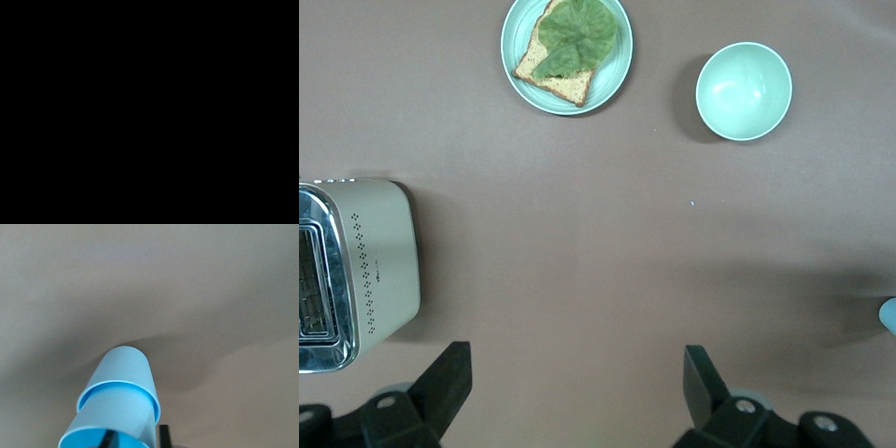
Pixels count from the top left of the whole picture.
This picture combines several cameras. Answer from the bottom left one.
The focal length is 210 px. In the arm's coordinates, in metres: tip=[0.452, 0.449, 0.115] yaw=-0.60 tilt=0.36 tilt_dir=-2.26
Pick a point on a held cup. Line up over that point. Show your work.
Held cup: at (119, 430)
Where the gripper would land: (145, 362)
Error right in the picture ~ -0.010 m
Error up in the picture ~ 0.025 m (measured in the arm's xy plane; from this camera angle, the point appears below the landing spot)
Picture right, in the arm's axes = (cos(yaw), sin(yaw)) = (cos(-0.60), sin(-0.60)) = (0.825, -0.565)
Picture up, in the arm's axes = (-sin(yaw), cos(yaw)) = (0.565, 0.825)
Move = error right * picture right + error up * picture up = -0.010 * (0.825, -0.565) + 0.025 * (0.565, 0.825) = (0.006, 0.026) m
Goal = tip + move = (0.452, 0.449) + (0.006, 0.026) = (0.458, 0.475) m
Distance to move = sqrt(0.006**2 + 0.026**2) = 0.027 m
Already lined up (within 0.02 m)? 0.027 >= 0.02, so no
